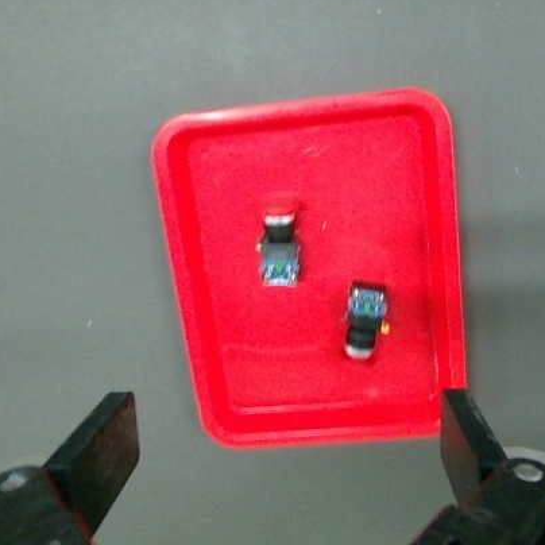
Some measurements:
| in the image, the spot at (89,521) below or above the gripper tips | below |
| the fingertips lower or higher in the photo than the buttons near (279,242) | lower |
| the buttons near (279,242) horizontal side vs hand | left |
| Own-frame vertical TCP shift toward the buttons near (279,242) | up |
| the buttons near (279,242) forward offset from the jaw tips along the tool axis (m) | 0.315 |
